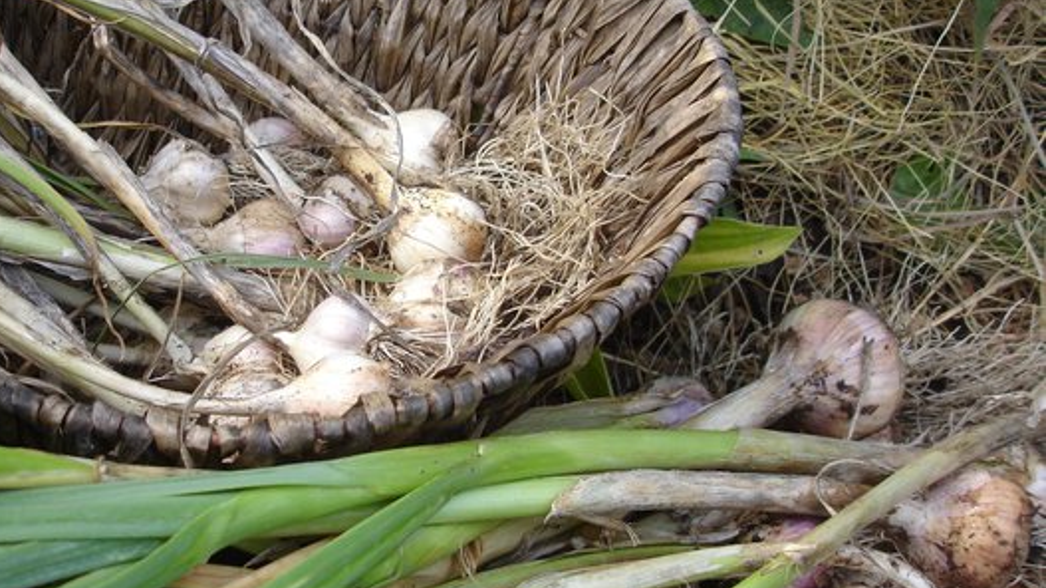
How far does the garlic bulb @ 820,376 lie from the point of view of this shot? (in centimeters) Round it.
88 centimeters.
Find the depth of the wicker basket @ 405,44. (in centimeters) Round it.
98 centimeters.
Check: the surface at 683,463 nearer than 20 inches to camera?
No.
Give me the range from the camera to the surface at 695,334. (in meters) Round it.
0.98 meters.
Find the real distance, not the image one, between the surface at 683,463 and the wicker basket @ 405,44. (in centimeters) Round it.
28 centimeters.
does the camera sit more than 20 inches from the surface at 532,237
Yes.
